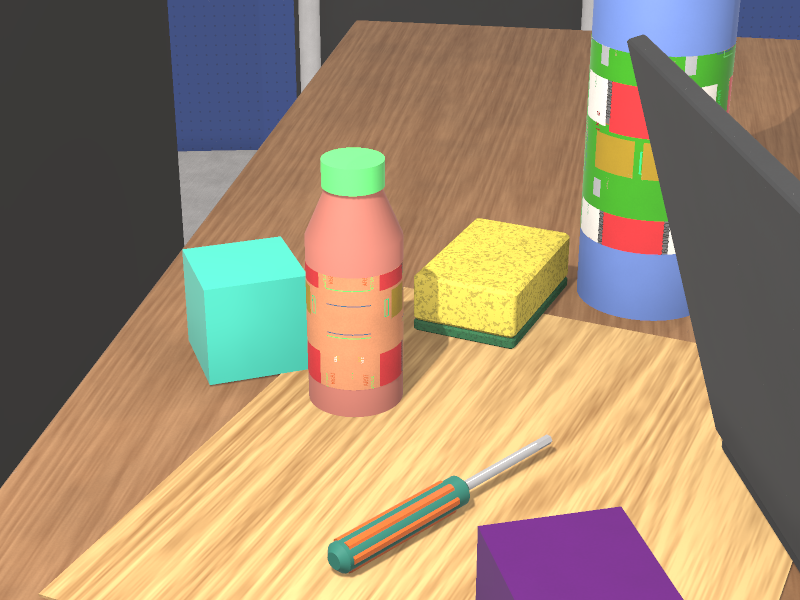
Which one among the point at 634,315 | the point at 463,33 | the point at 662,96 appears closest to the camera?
the point at 662,96

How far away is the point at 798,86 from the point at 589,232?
0.471 metres

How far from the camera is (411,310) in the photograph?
2.654ft

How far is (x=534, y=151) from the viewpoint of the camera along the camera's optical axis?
1049mm

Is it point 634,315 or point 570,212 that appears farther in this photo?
point 570,212

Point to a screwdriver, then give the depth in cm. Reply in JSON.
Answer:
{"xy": [414, 515], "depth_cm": 60.5}

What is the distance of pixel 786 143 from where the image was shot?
1065 millimetres

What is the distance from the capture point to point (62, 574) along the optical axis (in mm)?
588

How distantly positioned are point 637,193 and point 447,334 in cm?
12.6

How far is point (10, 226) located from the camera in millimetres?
1095

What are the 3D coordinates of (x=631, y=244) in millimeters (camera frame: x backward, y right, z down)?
(-783, 126, -30)

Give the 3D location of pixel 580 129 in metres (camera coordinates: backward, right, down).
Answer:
(-1.094, 0.137, -0.129)

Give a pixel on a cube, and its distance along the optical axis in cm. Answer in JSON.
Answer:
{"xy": [246, 309], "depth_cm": 72.0}

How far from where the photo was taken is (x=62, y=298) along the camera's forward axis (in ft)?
3.962

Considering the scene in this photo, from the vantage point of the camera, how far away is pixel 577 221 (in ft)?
3.050

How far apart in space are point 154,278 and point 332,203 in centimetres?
80.5

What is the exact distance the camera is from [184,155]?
3720 millimetres

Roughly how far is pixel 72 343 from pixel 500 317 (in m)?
0.582

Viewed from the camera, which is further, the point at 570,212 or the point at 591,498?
the point at 570,212
